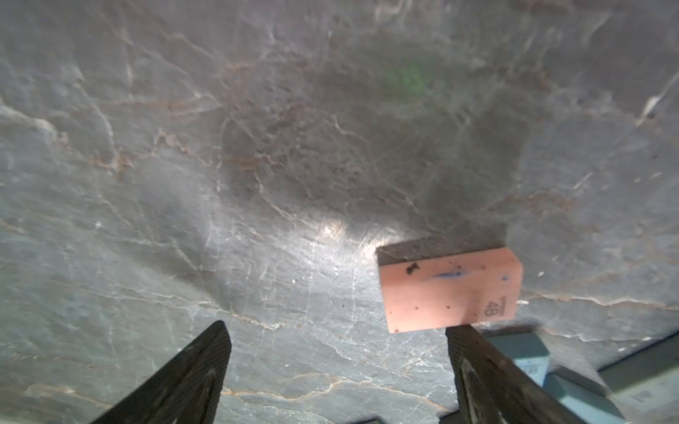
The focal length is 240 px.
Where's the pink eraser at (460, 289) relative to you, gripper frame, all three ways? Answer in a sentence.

Travel 4.2 centimeters right, 2.6 centimeters up and 0.2 centimeters back.

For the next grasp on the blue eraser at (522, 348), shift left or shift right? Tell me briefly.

Looks like right.

